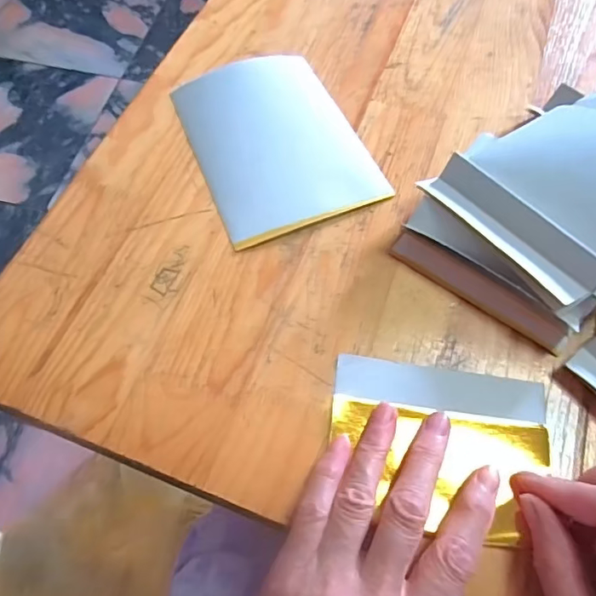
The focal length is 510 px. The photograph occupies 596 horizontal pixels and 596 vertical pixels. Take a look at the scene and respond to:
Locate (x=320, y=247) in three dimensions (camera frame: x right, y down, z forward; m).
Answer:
(0.014, -0.033, 0.328)

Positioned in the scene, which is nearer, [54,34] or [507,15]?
[507,15]

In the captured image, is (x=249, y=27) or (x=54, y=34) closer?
(x=249, y=27)

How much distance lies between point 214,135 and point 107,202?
0.295 feet

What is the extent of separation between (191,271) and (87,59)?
1.156 m

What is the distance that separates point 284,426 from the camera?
0.904 feet

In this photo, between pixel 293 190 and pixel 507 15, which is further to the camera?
pixel 507 15

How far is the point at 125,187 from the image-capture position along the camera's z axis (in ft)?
1.134

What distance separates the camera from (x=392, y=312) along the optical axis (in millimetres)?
308

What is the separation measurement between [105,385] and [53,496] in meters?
0.577

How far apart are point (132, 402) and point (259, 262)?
113mm

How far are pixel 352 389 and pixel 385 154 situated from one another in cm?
17.7

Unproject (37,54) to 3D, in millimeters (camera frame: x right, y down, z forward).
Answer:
(-639, -596, 1225)

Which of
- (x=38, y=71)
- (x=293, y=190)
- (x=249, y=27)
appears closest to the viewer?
(x=293, y=190)

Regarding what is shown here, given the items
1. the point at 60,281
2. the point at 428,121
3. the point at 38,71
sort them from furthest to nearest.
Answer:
the point at 38,71
the point at 428,121
the point at 60,281

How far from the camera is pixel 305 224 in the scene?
335mm

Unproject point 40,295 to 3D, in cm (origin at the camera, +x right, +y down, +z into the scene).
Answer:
(-15.6, -0.1, 30.4)

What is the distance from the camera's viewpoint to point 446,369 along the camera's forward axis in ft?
0.960

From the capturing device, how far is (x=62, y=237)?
32.4 cm

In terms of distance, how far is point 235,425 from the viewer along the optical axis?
27.5cm

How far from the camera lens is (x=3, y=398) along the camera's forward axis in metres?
0.278

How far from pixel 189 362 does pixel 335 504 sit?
111 mm

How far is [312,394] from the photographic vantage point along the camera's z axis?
284mm
